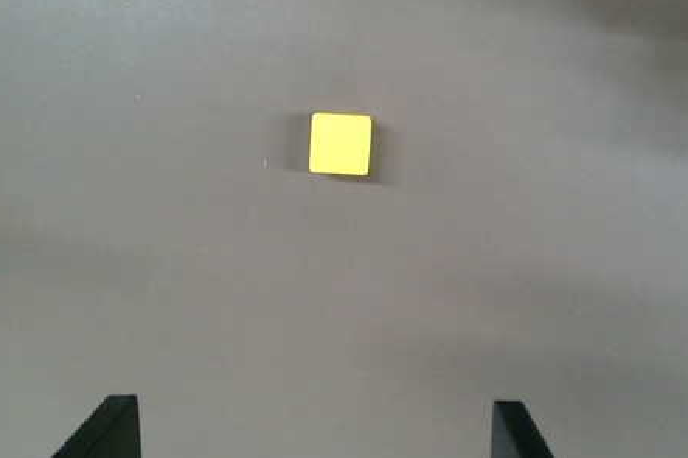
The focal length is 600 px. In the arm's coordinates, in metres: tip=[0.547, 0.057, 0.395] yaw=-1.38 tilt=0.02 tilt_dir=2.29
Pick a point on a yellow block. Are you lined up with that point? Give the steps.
Yellow block: at (342, 135)
Spot straight below the gripper: (352, 207)
Error right in the image ≈ -0.007 m
Error up in the image ≈ 0.066 m
Image right, in the arm's axes = (cos(yaw), sin(yaw)) = (cos(-1.38), sin(-1.38)) = (0.190, -0.982)
Image up, in the arm's axes = (-sin(yaw), cos(yaw)) = (0.982, 0.190)
Move = error right * image right + error up * image up = -0.007 * (0.190, -0.982) + 0.066 * (0.982, 0.190) = (0.063, 0.019) m
New position = tip + move = (0.547, 0.057) + (0.063, 0.019) = (0.610, 0.076) m
Distance to move = sqrt(0.063^2 + 0.019^2) = 0.066 m
Lined up (within 0.02 m)? 0.066 >= 0.02, so no
